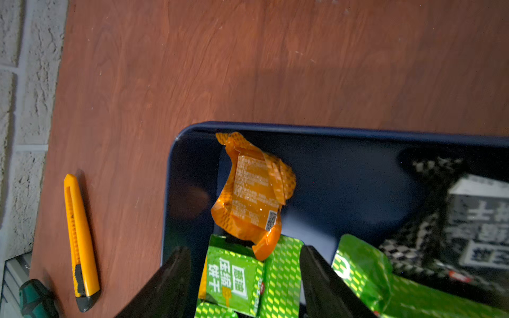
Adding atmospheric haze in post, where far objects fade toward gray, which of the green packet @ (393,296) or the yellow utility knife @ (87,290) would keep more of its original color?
the green packet
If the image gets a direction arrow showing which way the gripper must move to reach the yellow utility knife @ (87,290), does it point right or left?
left
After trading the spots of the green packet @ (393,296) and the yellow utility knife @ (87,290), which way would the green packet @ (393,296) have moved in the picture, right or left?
left
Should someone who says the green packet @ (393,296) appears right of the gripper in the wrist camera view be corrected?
no
